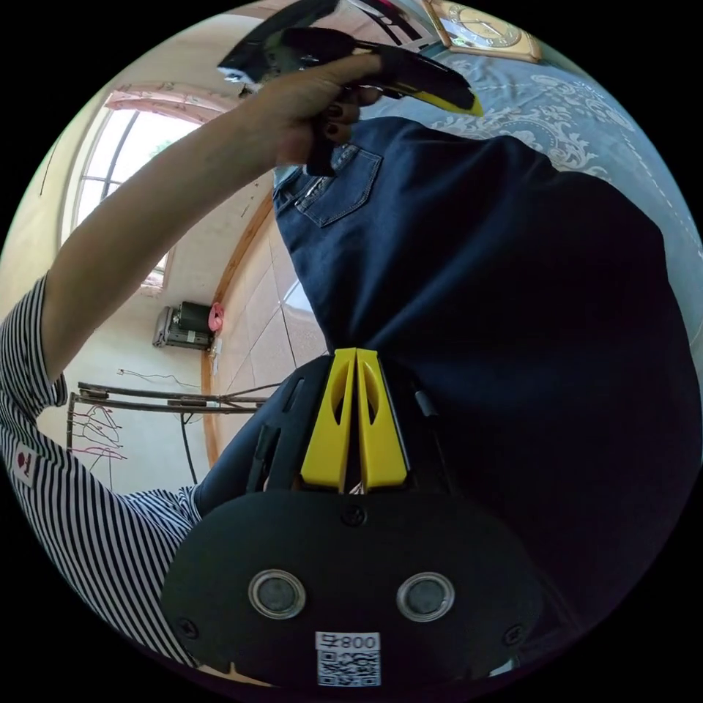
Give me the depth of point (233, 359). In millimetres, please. Estimated at 2934 mm.
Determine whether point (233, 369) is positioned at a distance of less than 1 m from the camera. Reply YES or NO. NO
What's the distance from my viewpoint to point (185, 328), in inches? Around 143.3 in.
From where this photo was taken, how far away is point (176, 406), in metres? 1.086 m.
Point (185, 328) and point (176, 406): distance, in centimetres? Estimated: 375.0 cm.
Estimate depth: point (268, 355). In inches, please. 83.5 in or so.
